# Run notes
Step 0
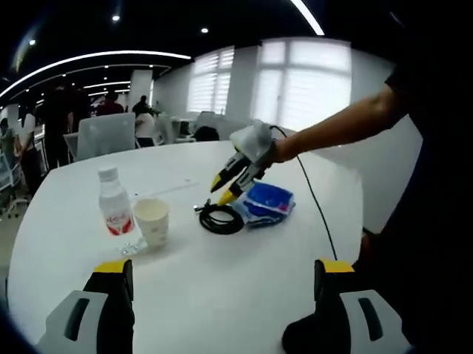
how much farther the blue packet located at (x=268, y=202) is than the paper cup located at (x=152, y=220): 0.22m
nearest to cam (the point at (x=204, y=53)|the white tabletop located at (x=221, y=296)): the white tabletop located at (x=221, y=296)
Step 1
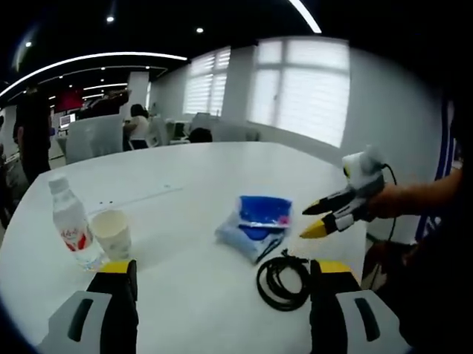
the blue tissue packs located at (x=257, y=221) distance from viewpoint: 0.35m
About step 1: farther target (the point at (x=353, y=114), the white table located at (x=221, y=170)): the point at (x=353, y=114)
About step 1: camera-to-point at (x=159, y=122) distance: 2.15m
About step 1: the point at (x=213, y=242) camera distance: 0.29m
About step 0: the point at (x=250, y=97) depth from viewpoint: 2.55m
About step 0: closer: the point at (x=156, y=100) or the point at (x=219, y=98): the point at (x=219, y=98)
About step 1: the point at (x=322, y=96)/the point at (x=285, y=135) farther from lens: the point at (x=285, y=135)
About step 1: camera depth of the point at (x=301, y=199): 0.47m
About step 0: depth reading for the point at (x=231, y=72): 2.71m
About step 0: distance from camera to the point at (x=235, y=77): 2.66m
